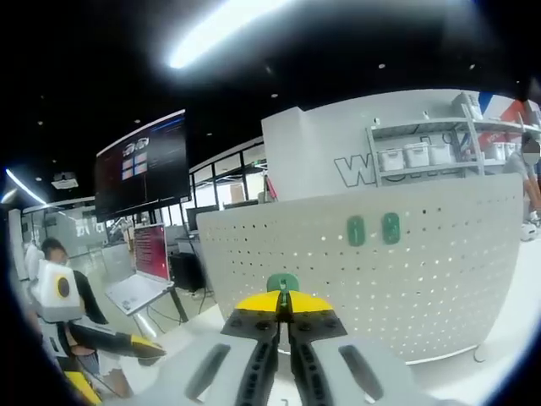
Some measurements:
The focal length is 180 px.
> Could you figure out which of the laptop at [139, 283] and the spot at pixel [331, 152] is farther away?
Probably the spot at pixel [331, 152].
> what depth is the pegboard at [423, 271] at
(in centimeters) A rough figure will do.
About 19 centimeters.
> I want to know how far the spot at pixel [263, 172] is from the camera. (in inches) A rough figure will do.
151 inches or so.
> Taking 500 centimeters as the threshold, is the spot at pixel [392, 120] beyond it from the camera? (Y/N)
N
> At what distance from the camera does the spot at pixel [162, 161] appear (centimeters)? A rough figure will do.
53 centimeters or so.
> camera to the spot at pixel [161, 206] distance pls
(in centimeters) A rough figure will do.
The depth is 55 centimeters.
